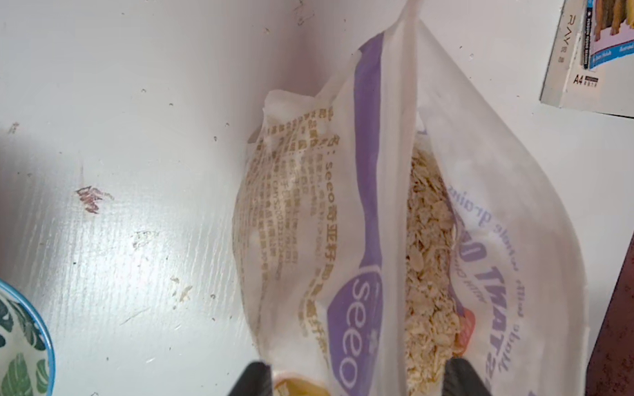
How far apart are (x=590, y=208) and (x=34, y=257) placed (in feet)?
1.59

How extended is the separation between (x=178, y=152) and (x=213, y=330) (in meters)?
0.12

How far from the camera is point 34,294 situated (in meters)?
0.27

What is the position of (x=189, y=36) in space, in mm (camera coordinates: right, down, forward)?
(-69, -84, 253)

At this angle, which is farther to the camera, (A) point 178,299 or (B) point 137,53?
(A) point 178,299

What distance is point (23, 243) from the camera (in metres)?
0.26

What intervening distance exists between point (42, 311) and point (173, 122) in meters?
0.12

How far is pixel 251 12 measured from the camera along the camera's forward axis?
0.856 feet

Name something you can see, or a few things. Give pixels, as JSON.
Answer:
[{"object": "oats", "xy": [427, 281]}]

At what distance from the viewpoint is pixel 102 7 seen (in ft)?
0.76

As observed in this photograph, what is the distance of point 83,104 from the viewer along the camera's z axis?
0.25 metres

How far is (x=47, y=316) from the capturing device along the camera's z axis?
11.01 inches

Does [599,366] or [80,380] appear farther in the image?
[599,366]

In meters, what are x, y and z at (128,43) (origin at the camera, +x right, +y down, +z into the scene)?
(-0.097, -0.076, 0.242)

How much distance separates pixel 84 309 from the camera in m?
0.29

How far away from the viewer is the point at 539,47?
0.37m

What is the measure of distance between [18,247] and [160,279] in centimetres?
7.5
